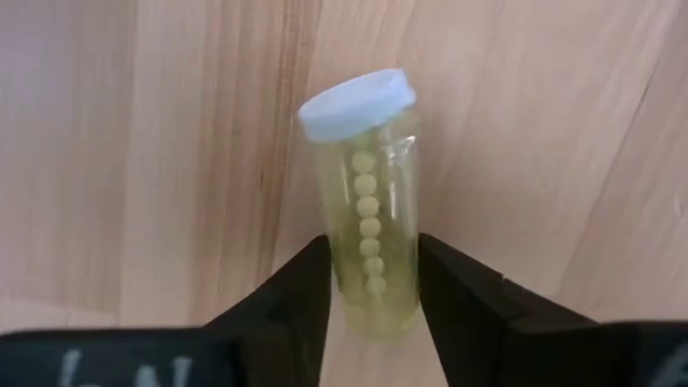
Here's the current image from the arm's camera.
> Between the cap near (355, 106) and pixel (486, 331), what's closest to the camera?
pixel (486, 331)
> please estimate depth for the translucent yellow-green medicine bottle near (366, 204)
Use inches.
4 inches
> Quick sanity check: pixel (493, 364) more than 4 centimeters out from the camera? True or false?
true
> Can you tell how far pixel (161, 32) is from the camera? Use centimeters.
9 centimeters
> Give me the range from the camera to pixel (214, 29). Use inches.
3 inches
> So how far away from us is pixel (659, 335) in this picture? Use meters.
0.03 meters
